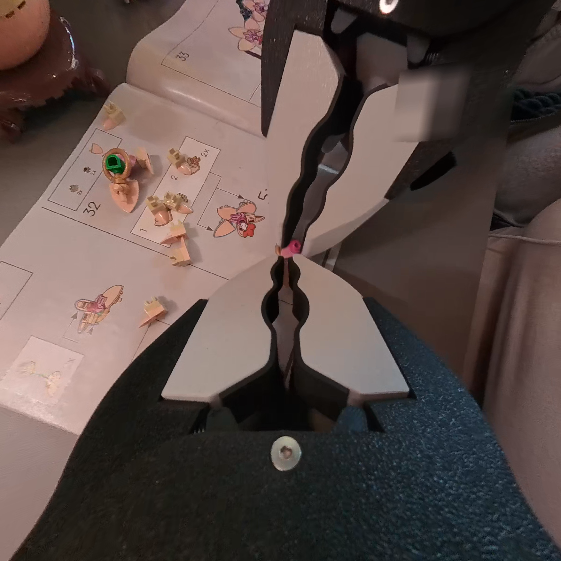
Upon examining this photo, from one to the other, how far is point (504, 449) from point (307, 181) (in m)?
0.166

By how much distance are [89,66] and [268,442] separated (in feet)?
0.757

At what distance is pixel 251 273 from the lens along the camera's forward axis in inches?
4.34

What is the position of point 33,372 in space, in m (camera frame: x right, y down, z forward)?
(-0.124, 0.046, 0.134)

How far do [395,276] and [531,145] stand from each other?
200 mm

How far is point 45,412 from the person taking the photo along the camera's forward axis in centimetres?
13.1

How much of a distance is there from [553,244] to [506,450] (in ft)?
0.376

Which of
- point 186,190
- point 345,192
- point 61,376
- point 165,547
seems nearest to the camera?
point 165,547

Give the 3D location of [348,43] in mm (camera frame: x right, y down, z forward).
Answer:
(29, -99, 104)

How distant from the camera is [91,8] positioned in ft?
0.610

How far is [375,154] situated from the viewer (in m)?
0.103

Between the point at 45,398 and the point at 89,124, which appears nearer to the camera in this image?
the point at 45,398

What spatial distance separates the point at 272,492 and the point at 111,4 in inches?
12.08

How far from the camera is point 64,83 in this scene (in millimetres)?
149

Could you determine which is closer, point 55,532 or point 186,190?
point 55,532

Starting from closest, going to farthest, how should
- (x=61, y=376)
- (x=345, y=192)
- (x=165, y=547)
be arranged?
1. (x=165, y=547)
2. (x=345, y=192)
3. (x=61, y=376)

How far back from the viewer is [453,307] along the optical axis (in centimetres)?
16.5

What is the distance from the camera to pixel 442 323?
162 mm

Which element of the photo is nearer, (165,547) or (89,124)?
(165,547)

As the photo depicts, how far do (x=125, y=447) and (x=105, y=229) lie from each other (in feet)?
0.446

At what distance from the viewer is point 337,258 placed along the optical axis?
0.539ft

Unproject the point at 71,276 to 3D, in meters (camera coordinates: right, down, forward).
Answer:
(-0.115, -0.003, 0.145)

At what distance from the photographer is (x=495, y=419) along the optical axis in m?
0.138
